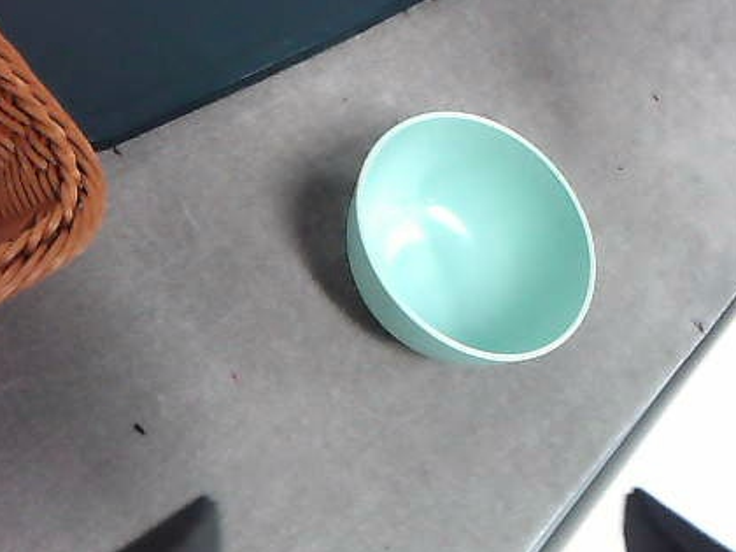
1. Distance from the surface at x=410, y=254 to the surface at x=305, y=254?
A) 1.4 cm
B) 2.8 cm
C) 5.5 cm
C
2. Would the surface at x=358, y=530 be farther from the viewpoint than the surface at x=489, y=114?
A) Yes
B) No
B
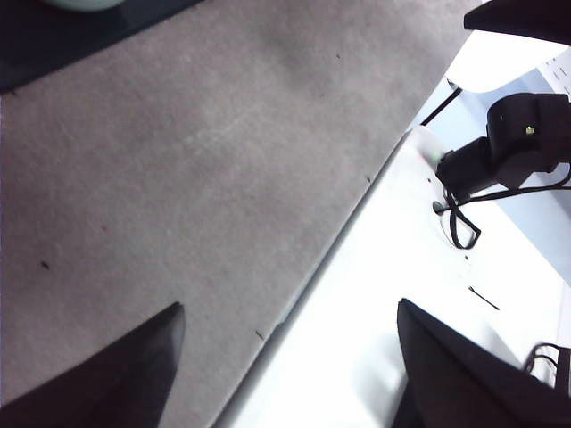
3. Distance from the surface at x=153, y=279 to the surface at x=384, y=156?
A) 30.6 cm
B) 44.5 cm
A
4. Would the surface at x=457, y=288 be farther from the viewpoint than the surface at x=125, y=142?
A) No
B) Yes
B
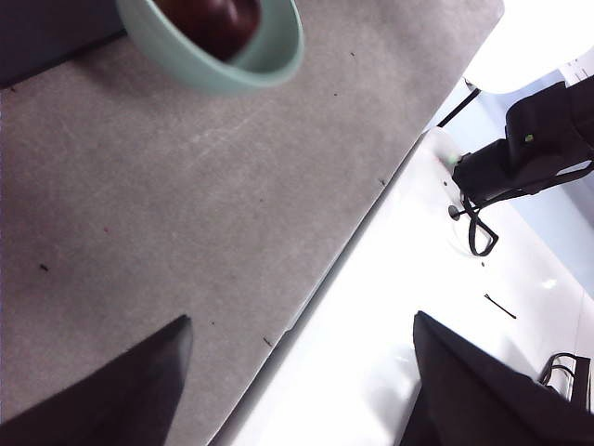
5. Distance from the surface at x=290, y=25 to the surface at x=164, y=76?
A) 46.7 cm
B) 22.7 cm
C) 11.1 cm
C
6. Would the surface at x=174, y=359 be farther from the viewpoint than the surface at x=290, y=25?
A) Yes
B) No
B
